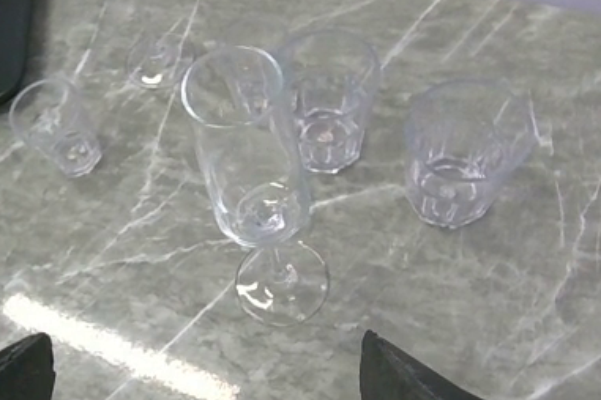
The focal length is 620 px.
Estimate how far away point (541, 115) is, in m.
0.515
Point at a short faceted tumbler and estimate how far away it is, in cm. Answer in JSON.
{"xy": [470, 129], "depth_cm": 51.2}
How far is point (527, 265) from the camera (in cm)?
46.9
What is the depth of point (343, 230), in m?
0.506
